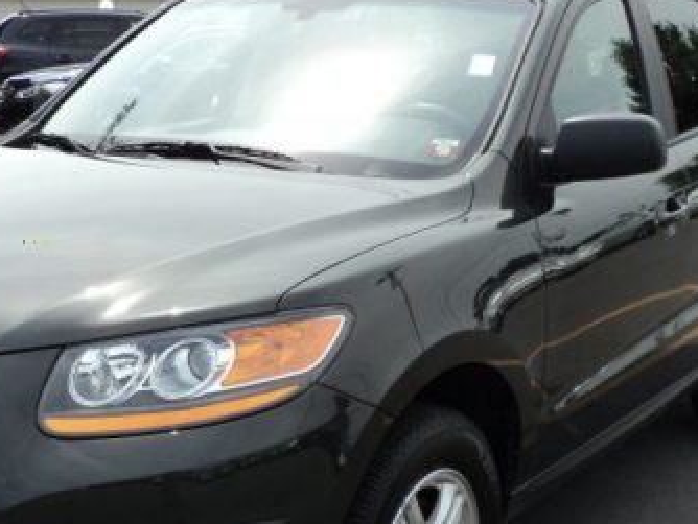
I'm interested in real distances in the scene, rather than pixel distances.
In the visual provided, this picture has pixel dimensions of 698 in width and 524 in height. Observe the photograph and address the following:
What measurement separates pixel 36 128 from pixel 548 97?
5.53 feet

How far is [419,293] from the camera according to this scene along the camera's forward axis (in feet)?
10.0

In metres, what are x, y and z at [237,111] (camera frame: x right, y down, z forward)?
(-0.34, -0.45, 3.99)

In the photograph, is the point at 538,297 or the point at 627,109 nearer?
the point at 538,297

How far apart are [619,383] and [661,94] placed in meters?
1.08

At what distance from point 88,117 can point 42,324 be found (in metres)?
1.75

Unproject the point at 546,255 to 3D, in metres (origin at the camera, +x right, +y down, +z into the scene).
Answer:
(0.53, -0.02, 3.58)

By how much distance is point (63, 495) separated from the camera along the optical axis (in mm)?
2530

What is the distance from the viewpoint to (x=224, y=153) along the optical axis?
3764mm

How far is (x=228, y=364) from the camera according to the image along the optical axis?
2675 millimetres

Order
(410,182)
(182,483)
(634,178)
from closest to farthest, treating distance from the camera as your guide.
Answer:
1. (182,483)
2. (410,182)
3. (634,178)

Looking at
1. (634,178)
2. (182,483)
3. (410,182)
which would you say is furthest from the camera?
(634,178)

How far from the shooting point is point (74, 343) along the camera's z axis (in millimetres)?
2642

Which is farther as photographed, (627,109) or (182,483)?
(627,109)

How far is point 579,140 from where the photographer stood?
3527 millimetres

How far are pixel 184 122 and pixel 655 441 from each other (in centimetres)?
265

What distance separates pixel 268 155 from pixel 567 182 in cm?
82

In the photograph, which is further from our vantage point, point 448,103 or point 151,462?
point 448,103

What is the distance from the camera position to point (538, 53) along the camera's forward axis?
3844 mm

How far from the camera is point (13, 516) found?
99.6 inches

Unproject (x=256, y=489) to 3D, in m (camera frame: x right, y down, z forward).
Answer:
(-0.18, 0.45, 2.60)

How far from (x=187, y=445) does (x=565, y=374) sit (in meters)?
1.45

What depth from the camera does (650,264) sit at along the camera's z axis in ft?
13.8
